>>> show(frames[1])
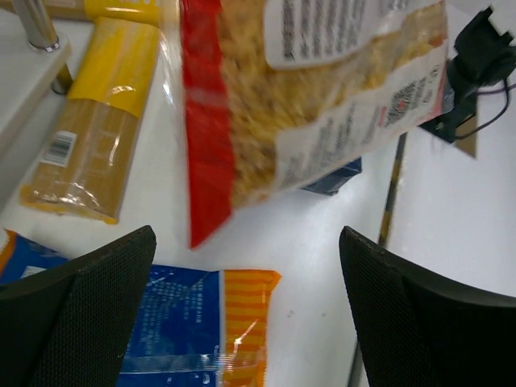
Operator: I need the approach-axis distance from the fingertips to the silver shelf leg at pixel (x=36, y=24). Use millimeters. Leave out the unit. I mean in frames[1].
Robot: 225
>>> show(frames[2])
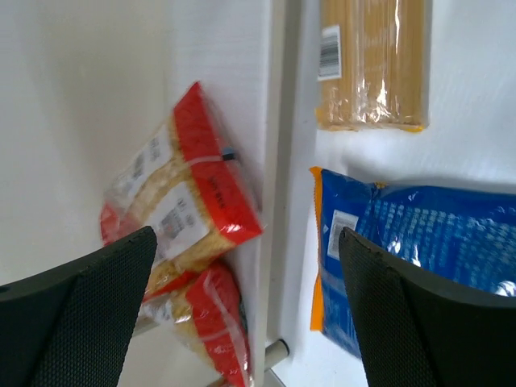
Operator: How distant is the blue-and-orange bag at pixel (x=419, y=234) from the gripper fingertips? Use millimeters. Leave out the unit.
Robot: 137
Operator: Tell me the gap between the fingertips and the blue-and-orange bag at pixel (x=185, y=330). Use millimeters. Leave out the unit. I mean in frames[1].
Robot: 168
